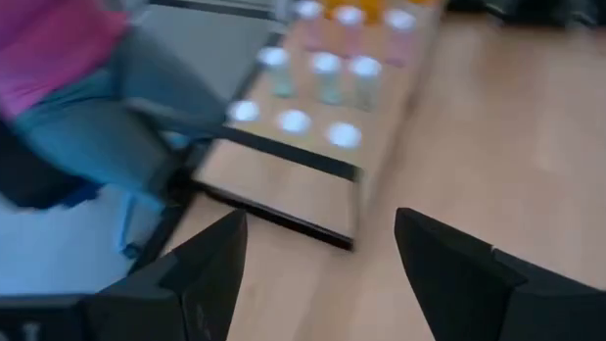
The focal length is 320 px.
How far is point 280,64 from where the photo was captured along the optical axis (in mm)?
366

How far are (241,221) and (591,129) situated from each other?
1.520 feet

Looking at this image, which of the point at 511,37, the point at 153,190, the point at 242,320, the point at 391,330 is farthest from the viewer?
the point at 511,37

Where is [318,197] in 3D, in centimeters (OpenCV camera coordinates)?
(1.7, 2.9, 34.3)

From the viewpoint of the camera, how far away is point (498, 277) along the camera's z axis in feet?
0.213

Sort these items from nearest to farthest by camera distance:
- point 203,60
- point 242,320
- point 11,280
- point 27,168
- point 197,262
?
1. point 197,262
2. point 242,320
3. point 27,168
4. point 11,280
5. point 203,60

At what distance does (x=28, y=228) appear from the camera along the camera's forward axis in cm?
135.8

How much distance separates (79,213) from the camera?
53.28 inches

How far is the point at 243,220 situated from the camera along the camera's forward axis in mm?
96

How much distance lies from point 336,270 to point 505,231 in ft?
0.610

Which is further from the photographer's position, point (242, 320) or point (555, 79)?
point (555, 79)

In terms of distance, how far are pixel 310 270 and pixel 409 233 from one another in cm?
26.6

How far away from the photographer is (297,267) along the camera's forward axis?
358 mm

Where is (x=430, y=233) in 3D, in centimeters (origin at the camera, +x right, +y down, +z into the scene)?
(3.6, 1.8, 9.0)

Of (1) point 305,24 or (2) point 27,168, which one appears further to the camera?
(2) point 27,168

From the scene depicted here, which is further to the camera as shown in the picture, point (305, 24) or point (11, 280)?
point (11, 280)

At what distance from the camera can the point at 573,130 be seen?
15.01 inches

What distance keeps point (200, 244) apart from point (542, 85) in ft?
1.636

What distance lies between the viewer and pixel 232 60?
1.780m

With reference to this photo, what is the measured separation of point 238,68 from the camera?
1.741 m

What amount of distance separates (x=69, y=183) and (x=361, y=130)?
2.414ft

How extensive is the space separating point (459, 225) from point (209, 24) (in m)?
2.052

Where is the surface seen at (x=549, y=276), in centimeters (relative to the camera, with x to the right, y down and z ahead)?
(5.0, 2.1, 6.4)
